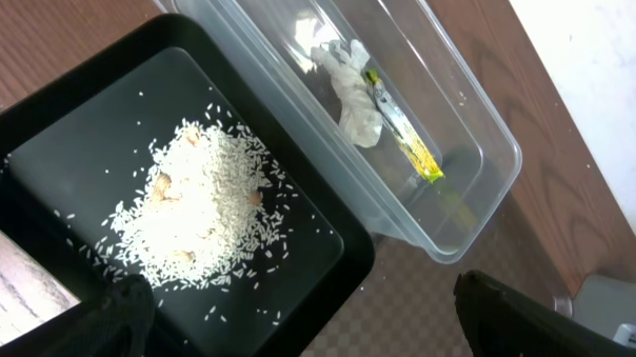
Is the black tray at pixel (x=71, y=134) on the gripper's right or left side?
Left.
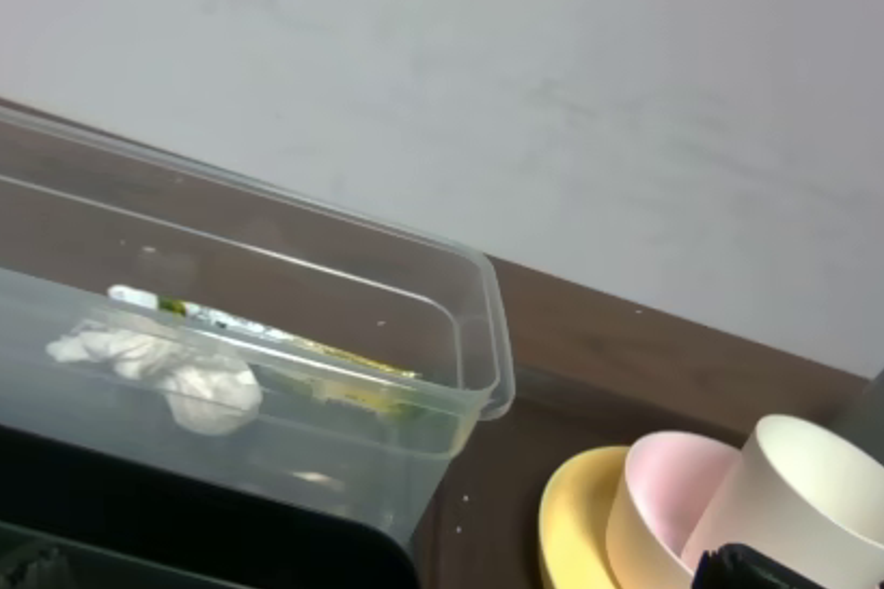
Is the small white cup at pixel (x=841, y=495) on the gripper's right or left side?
Right.
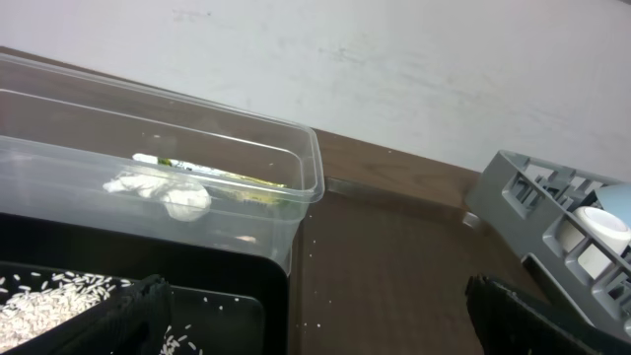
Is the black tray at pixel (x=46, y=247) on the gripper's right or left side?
Left.
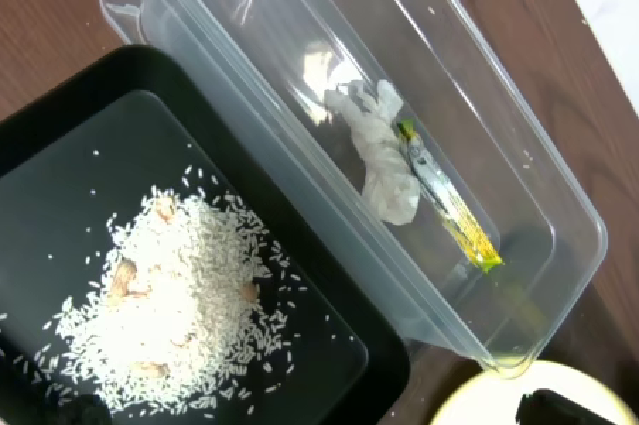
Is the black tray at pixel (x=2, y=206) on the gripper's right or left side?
Left.
